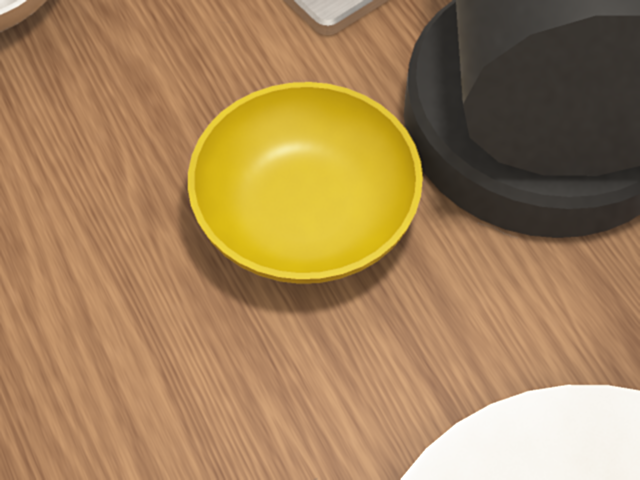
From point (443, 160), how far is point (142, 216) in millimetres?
149

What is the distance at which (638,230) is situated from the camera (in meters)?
0.503

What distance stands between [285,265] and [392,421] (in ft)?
0.291

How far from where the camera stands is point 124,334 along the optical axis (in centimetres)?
47.6

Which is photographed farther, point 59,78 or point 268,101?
point 59,78

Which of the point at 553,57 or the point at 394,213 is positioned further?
the point at 394,213

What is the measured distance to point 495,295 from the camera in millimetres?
486

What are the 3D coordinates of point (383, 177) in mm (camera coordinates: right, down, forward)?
(31, -31, 507)

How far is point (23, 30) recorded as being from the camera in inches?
22.29

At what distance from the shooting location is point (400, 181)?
499 mm

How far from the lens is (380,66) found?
0.553 meters

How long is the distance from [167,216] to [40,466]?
134 millimetres

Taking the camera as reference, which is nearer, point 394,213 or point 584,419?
point 584,419

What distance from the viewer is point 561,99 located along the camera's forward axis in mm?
422

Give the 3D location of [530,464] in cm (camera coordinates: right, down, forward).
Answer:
(8.9, 9.5, 43.5)

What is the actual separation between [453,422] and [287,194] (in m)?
0.138

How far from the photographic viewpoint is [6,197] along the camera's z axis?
20.19 inches

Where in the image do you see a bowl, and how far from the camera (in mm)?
(305, 182), 512 mm
